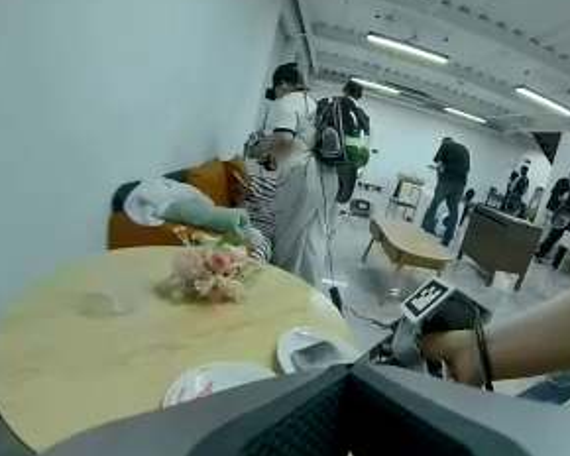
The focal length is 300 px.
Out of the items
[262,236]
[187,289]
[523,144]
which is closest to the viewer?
[187,289]

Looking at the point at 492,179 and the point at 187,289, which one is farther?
the point at 492,179

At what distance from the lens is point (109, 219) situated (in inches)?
52.65

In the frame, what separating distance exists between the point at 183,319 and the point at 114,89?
1.108 metres

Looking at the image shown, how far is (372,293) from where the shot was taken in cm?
219.4

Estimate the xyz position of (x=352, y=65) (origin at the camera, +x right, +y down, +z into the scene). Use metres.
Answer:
(1.018, -2.630, 4.328)

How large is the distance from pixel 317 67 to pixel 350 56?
58.1 cm

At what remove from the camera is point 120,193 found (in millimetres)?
1343

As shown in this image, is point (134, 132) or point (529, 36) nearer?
point (134, 132)

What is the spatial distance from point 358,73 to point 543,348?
16.422 feet

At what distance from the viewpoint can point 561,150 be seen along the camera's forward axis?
3.492 metres

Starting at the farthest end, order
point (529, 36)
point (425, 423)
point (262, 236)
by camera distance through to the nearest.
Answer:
point (529, 36)
point (262, 236)
point (425, 423)

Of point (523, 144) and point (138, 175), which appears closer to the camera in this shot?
point (138, 175)

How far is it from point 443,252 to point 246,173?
1.684 meters

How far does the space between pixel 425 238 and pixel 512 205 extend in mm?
2507

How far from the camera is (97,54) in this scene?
3.150 ft

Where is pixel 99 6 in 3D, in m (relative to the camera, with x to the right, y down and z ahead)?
(-0.700, -0.770, 0.863)

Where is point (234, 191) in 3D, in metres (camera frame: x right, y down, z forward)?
(-0.378, -0.270, 2.241)

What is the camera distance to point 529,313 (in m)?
0.214

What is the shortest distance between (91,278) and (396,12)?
4.082 metres

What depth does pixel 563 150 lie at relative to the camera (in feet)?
11.358

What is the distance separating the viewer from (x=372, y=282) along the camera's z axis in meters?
2.377

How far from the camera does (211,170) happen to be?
1990mm
